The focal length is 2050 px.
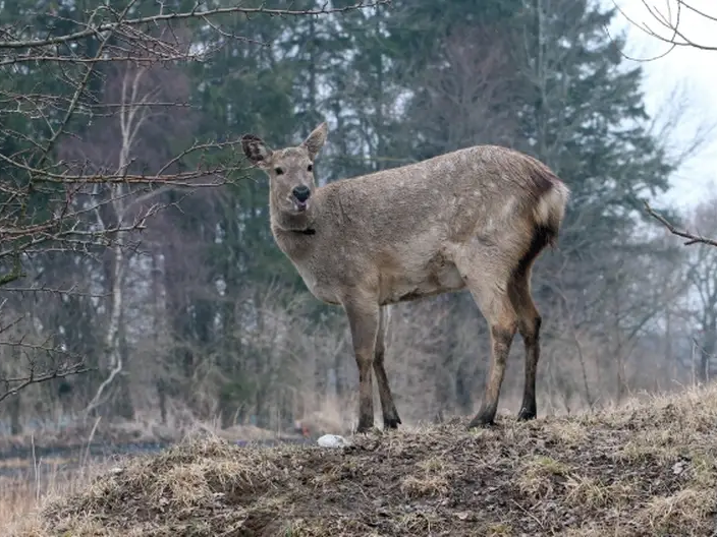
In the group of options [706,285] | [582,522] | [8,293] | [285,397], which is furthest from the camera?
[706,285]

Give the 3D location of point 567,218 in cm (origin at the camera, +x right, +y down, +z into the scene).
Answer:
(679, -163, 6648)

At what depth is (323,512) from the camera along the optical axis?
522 inches

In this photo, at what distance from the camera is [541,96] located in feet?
229

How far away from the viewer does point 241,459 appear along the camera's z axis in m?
15.1

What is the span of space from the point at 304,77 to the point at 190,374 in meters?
12.4

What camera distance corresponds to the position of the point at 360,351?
18.8 m

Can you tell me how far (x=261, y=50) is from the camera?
67.4 m

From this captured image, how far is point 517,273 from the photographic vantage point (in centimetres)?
1857

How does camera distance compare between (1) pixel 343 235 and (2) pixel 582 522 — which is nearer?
(2) pixel 582 522

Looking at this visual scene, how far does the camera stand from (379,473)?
1450cm

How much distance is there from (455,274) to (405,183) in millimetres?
1067

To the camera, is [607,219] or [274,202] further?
[607,219]

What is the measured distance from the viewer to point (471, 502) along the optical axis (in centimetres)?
1323

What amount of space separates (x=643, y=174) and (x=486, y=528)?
2254 inches

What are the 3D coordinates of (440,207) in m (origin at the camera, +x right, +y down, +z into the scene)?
(0.75, -0.55, 18.78)

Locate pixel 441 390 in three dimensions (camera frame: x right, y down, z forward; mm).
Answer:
(2372, 3477, 58586)

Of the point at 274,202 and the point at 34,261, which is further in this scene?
the point at 34,261

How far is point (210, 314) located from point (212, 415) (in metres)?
9.79

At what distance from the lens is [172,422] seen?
57.9 m

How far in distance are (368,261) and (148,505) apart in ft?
17.2

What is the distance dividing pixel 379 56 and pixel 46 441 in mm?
23327

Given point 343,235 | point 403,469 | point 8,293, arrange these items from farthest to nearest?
point 8,293 > point 343,235 > point 403,469
